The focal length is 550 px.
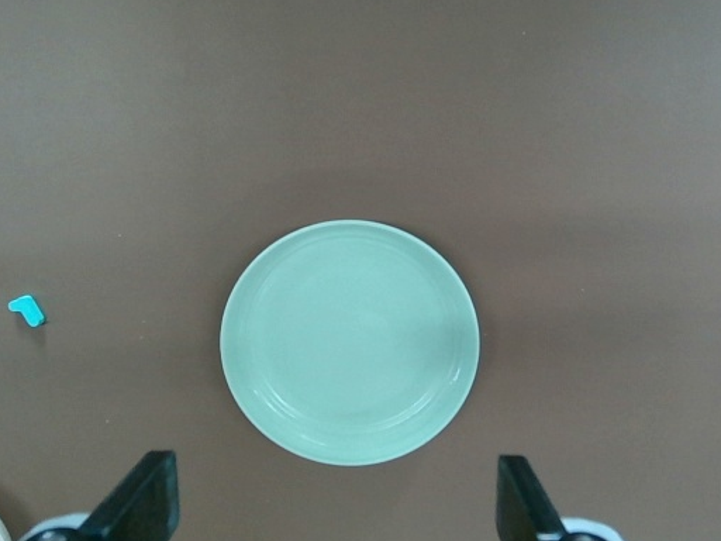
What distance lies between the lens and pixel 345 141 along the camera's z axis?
1.351 ft

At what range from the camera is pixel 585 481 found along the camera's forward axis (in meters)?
0.465

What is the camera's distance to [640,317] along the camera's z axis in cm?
43.3

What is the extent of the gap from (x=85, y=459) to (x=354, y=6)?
43.4 cm

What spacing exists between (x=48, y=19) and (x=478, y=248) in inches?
14.22

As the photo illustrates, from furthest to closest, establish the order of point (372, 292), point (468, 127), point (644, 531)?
point (644, 531) → point (372, 292) → point (468, 127)

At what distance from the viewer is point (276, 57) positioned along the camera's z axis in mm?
400

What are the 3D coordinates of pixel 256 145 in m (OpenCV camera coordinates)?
(-0.078, -0.094, 0.415)

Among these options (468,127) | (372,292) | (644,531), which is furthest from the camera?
(644,531)

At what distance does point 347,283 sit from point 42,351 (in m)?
0.260

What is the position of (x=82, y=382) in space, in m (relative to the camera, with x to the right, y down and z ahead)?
(-0.233, 0.094, 0.462)

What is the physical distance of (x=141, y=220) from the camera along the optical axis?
43.0 cm

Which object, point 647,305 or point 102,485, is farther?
point 102,485

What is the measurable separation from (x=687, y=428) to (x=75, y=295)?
0.521m

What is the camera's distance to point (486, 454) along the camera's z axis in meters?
0.463

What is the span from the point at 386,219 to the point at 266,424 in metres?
0.192

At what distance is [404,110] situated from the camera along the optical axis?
1.329 feet

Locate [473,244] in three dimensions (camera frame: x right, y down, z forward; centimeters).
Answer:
(8.9, -2.1, 42.5)

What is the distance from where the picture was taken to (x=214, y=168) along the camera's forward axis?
1.376 ft

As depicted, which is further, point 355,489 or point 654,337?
point 355,489

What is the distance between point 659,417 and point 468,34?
34.9 cm

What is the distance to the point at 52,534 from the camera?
4.39 inches
